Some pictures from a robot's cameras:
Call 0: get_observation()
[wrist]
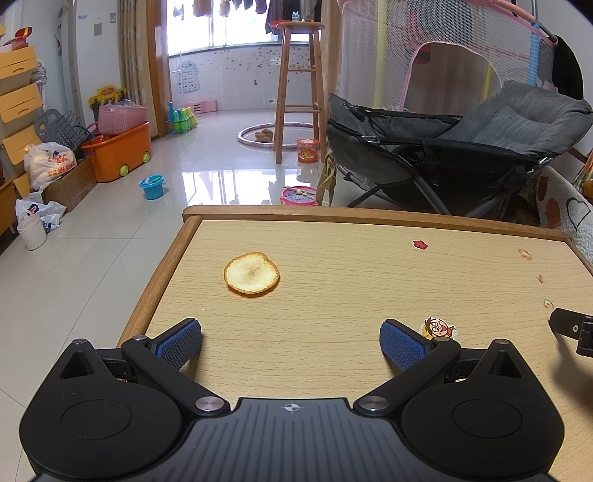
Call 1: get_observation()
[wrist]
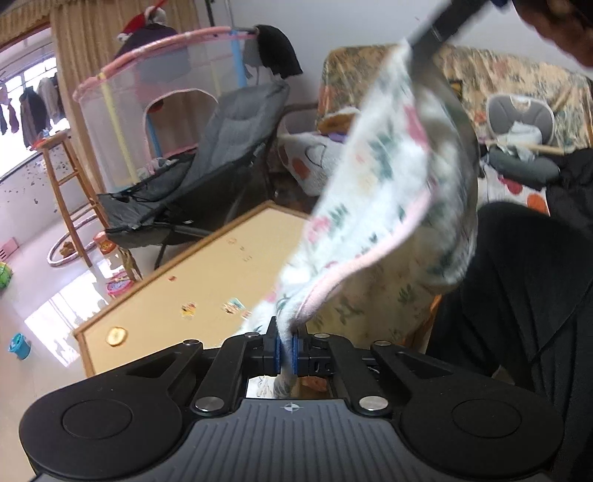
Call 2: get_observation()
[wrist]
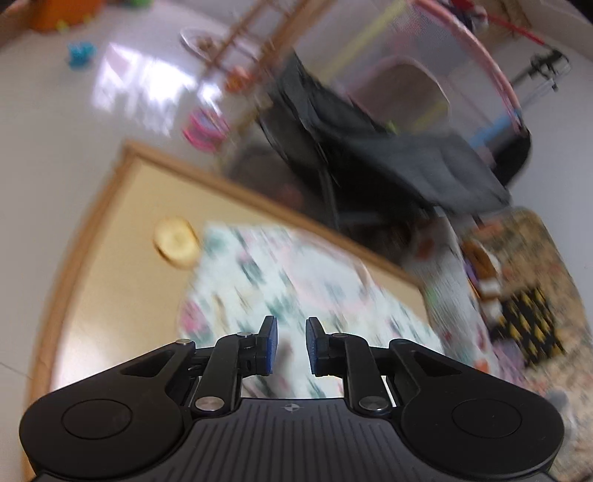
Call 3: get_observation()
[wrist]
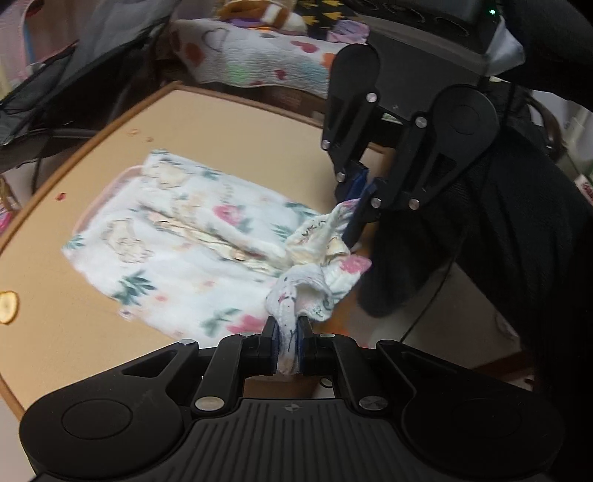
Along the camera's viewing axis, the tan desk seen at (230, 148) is 31 cm out.
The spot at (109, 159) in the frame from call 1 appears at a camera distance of 131 cm.
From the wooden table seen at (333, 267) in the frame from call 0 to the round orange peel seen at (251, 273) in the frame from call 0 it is 6 cm.
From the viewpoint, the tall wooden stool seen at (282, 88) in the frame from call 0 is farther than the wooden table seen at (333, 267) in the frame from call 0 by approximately 125 cm.
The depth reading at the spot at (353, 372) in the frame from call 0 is 15 cm.
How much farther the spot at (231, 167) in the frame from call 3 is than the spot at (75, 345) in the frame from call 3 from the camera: 12 cm.
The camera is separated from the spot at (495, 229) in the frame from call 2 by 126 cm.
